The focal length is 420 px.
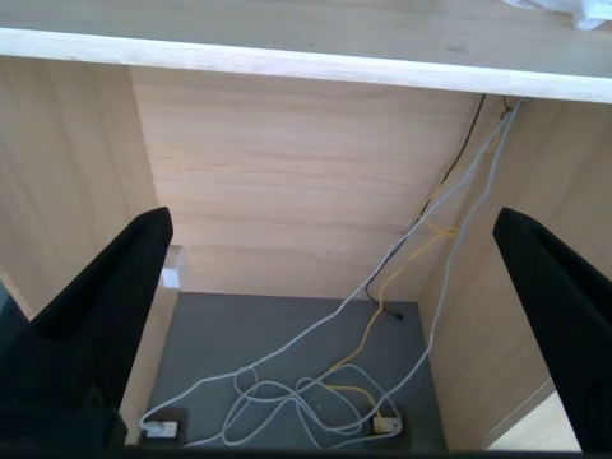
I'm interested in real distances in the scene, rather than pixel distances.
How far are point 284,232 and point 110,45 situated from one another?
82.9 cm

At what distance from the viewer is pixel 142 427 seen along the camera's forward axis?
40.54 inches

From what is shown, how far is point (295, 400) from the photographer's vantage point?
3.567ft

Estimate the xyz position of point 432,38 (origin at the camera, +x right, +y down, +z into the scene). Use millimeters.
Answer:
(97, -144, 326)

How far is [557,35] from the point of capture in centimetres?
35.3

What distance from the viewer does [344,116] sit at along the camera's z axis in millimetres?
861

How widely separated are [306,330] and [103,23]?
1.024m

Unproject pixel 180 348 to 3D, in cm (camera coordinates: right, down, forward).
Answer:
(-33.8, 32.7, 116.2)

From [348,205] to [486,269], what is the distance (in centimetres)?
33.8

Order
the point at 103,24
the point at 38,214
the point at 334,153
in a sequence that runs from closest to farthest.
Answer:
1. the point at 103,24
2. the point at 38,214
3. the point at 334,153

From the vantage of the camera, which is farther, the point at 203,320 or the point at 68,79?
the point at 203,320

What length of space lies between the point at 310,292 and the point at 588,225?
78.4 centimetres

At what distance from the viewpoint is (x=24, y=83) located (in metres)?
0.494

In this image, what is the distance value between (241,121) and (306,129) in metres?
0.133

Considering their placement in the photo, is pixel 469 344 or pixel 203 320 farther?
pixel 203 320

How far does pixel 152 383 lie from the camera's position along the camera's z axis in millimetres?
1078

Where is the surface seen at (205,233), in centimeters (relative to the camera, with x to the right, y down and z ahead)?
(-25.1, 1.4, 109.6)

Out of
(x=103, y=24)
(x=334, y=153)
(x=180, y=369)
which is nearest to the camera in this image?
(x=103, y=24)

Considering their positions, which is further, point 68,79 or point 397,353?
point 397,353

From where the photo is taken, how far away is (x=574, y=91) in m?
0.291

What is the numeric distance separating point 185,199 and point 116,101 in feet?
1.022

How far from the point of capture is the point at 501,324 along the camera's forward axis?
2.766ft

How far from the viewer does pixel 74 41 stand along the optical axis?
277 millimetres
